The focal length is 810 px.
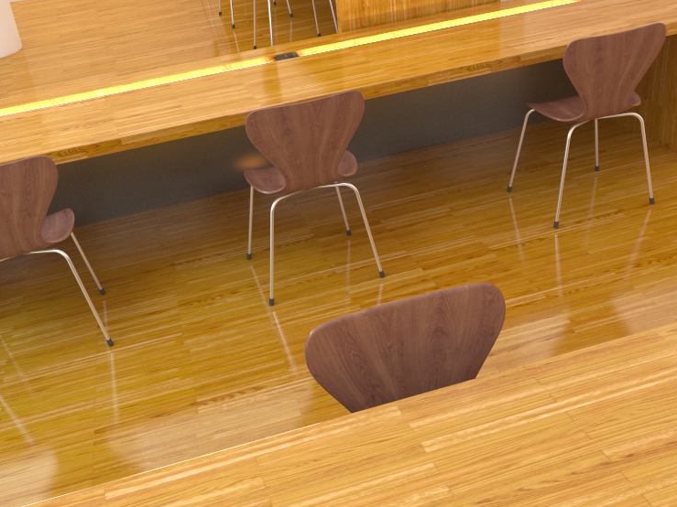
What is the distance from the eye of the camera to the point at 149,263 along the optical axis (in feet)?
10.4

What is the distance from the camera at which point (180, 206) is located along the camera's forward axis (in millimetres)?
3597

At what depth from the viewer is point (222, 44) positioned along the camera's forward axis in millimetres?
4515

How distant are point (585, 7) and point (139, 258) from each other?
2.11 m

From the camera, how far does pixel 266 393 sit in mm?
2389

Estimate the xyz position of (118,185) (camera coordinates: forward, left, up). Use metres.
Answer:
(3.50, 0.96, 0.30)

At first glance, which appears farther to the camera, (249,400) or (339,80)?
(339,80)

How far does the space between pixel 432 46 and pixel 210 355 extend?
1.52 meters

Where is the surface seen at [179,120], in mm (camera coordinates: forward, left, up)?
(2760, 544, 455)

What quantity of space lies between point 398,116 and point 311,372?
8.18 feet

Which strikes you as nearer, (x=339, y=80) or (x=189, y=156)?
(x=339, y=80)

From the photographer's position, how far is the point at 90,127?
9.15 feet

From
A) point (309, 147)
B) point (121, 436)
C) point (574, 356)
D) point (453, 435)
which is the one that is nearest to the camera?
point (453, 435)

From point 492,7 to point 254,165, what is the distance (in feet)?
4.12

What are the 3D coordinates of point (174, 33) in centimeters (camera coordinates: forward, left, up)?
(487, 98, 132)

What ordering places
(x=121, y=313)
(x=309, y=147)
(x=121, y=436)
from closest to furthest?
(x=121, y=436), (x=309, y=147), (x=121, y=313)

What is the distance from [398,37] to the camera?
3.38 m

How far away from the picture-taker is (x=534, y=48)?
3047 millimetres

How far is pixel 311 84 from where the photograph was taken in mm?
2954

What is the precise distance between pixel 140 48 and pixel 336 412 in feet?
10.0

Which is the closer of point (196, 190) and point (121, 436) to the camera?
point (121, 436)

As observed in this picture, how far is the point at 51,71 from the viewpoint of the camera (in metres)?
4.40

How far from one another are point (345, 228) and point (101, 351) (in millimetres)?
1103
